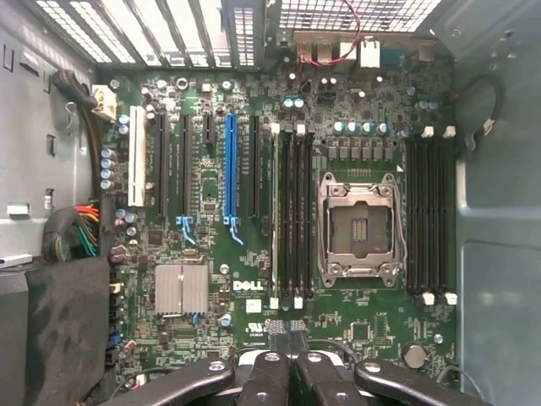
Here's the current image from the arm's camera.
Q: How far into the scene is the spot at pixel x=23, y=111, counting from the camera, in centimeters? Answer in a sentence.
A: In this image, the depth of the spot at pixel x=23, y=111 is roughly 20.9 cm.
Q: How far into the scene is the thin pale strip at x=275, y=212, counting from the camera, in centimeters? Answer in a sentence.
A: In this image, the depth of the thin pale strip at x=275, y=212 is roughly 29.7 cm.
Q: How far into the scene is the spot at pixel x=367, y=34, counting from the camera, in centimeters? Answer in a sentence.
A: In this image, the depth of the spot at pixel x=367, y=34 is roughly 27.5 cm.
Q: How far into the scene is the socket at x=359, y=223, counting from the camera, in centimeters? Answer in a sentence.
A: In this image, the depth of the socket at x=359, y=223 is roughly 30.1 cm.
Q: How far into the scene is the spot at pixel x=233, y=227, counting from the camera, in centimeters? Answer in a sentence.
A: In this image, the depth of the spot at pixel x=233, y=227 is roughly 28.8 cm.
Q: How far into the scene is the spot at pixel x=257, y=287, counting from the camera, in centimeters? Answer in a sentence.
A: In this image, the depth of the spot at pixel x=257, y=287 is roughly 29.8 cm.
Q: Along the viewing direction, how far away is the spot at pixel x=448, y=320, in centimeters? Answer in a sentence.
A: The spot at pixel x=448, y=320 has a depth from the camera of 30.5 cm.
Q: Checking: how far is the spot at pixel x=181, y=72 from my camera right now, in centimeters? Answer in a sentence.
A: From the viewpoint of this photo, the spot at pixel x=181, y=72 is 30.3 cm away.
